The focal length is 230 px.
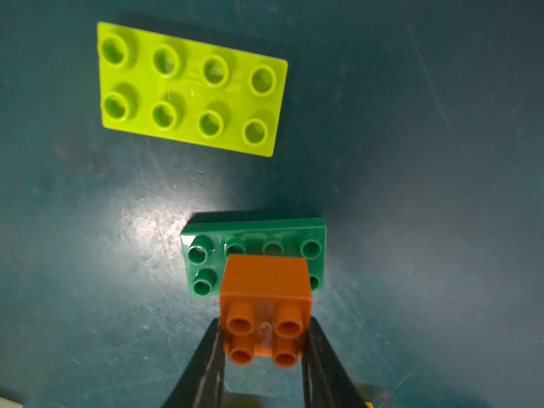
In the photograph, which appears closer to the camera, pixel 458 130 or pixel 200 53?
pixel 200 53

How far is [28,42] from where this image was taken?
3.15 inches

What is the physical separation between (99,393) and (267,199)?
158 mm

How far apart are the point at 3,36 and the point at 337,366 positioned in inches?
6.24

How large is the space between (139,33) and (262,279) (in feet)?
0.29

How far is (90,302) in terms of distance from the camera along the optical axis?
11.8 centimetres

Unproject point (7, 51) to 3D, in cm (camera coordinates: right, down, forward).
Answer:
(-10.0, -5.4, 8.0)

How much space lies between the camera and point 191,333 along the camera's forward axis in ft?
0.42

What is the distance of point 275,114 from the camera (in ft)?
0.28

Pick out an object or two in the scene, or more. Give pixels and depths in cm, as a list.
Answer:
- counter [459, 177]: 10.9 cm
- dark-green brick [204, 269]: 10.4 cm
- orange brick [265, 280]: 8.2 cm

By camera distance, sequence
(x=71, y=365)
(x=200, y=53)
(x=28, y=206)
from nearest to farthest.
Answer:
(x=200, y=53) < (x=28, y=206) < (x=71, y=365)

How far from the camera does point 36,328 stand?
0.12 m

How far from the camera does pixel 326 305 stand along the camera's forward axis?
5.05 inches

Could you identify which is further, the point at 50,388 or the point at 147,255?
the point at 50,388

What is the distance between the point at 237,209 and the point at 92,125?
0.07m

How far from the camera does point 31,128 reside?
3.50 inches

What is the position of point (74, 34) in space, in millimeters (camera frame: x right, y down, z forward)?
(-73, -59, 80)

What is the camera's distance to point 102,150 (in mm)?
94
